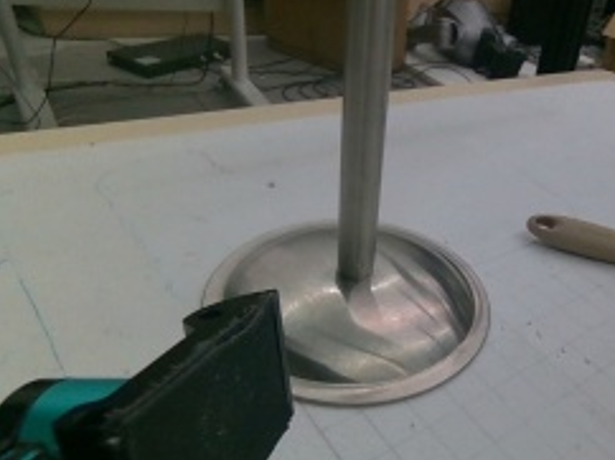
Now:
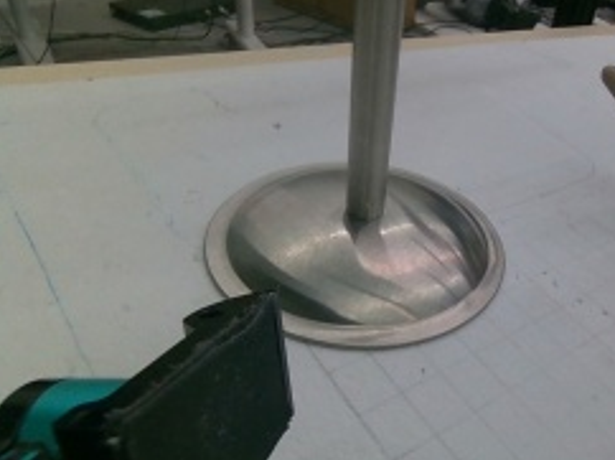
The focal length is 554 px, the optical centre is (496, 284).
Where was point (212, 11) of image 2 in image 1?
[207, 57]
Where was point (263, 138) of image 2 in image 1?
[257, 198]
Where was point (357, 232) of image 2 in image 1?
[349, 290]
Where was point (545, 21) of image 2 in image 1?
[531, 59]
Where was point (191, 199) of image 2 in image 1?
[189, 261]
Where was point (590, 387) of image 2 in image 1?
[573, 437]
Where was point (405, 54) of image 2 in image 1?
[394, 105]
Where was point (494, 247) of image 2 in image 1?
[479, 300]
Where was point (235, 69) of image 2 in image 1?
[230, 130]
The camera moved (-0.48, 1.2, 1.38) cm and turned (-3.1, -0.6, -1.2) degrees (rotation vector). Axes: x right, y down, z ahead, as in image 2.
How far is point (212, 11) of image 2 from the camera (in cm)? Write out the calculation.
Same point in image 1: (207, 57)
Lens distortion: small
With the camera's turn undone = (207, 57) rotated by (3.1, 0.6, 1.2) degrees = (213, 16)
Shift in y = 16 - 11 = 5 px, too small to triangulate
Depth by eye ≈ 190.4 cm
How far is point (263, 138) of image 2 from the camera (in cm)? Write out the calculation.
Same point in image 1: (257, 198)
Lens distortion: small
With the camera's turn undone = (257, 198) rotated by (3.1, 0.6, 1.2) degrees = (264, 162)
Shift in y = 162 - 138 = 24 px
Pixels from centre = 162 - 284 = -122 px
Depth = (focal length × move down - pixels from centre × move ahead) / shift = (554 × 1.2 - (-122) × 1.38) / 24 = (664.8 - (-168.36)) / 24 = 833.16 / 24 = 34.7 cm
